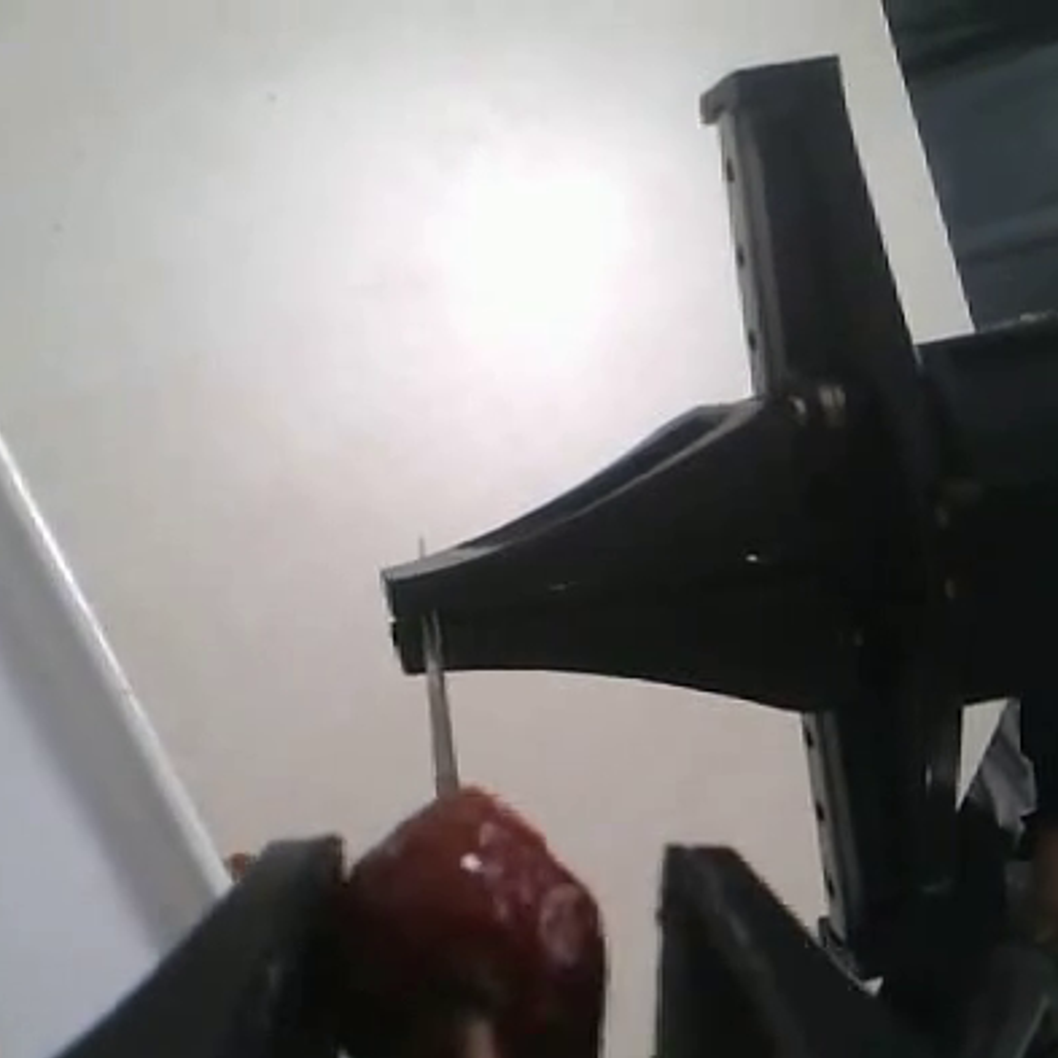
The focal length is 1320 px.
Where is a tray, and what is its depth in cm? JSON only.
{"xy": [4, 860], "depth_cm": 29.5}
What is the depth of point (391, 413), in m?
0.41
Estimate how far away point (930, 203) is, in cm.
79.9
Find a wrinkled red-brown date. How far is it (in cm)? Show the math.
Location: (464, 916)
Opposite edges: (338, 971), (604, 951)
Apparent span = sqrt((604 - 338)^2 + (971 - 951)^2) = 267 px
Real span: about 2.2 cm
Distance from the camera = focal length * real span / apparent span = 1320 * 2.2 / 267 = 10.9 cm
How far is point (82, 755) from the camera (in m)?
0.31
